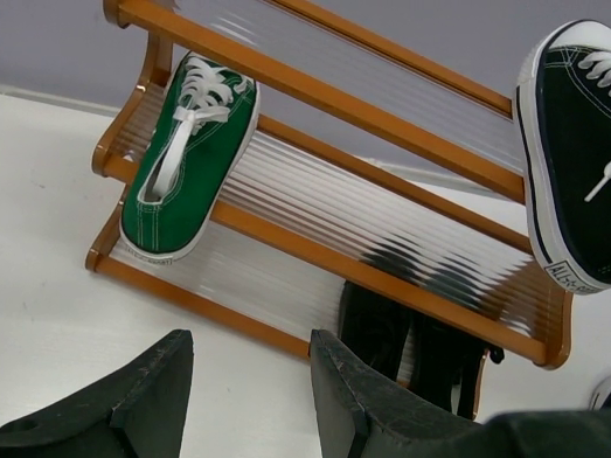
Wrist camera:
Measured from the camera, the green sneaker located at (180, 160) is 36.6 centimetres away.
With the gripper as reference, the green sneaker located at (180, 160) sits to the left.
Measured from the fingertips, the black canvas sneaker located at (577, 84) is 34.4 centimetres away.
